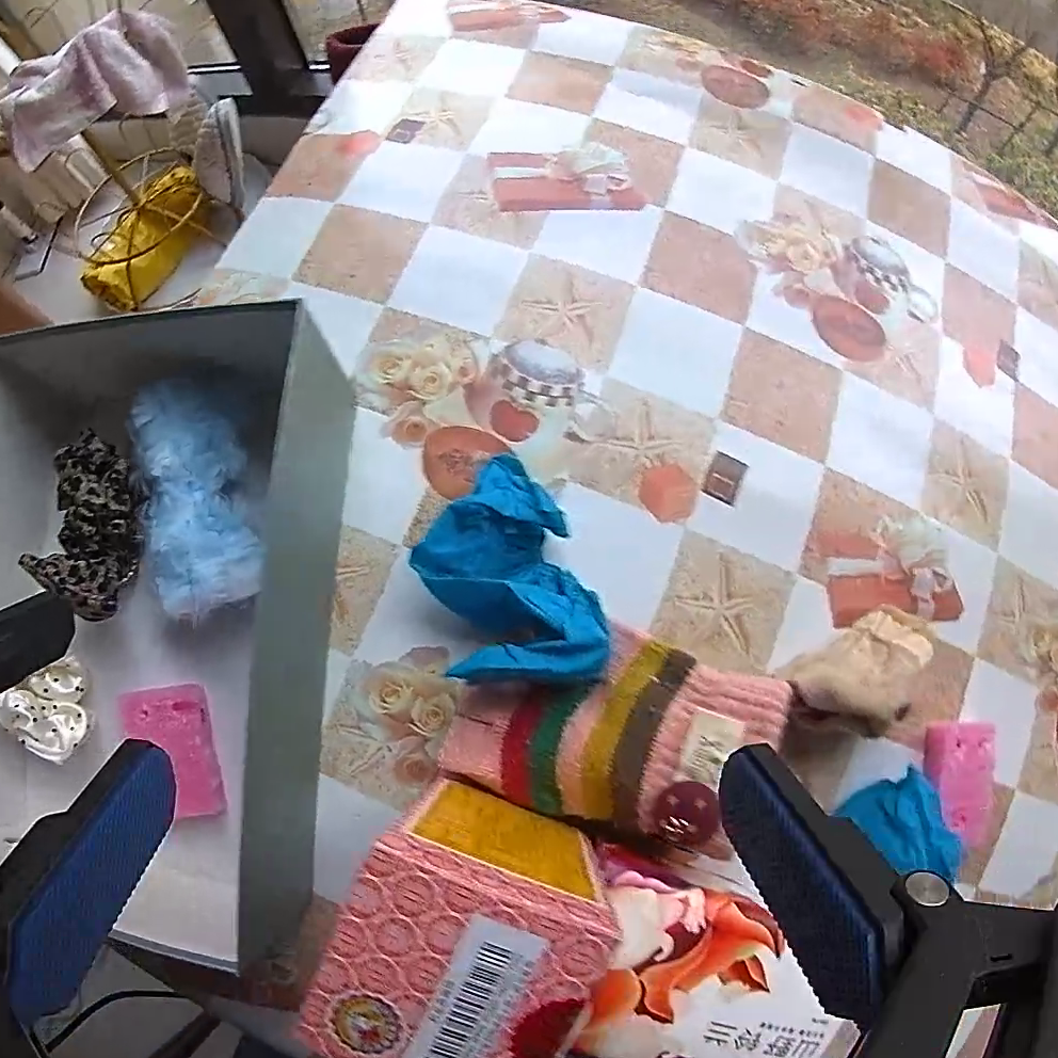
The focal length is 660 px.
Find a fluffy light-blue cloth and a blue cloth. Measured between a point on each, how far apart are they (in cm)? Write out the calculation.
Fluffy light-blue cloth: at (183, 426), depth ≈ 31.5 cm
Blue cloth: at (480, 561), depth ≈ 30.7 cm
Gap in the image plane ≈ 16.6 cm
Depth gap = 31.5 - 30.7 = 0.8 cm
Straight-line distance = √(gap in the image plane² + depth gap²) = √(16.6² + 0.8²) = 16.6 cm
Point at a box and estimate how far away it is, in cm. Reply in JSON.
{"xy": [475, 936], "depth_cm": 16.0}
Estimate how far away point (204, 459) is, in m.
0.32
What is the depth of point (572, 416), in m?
0.34
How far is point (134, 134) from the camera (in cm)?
91.0
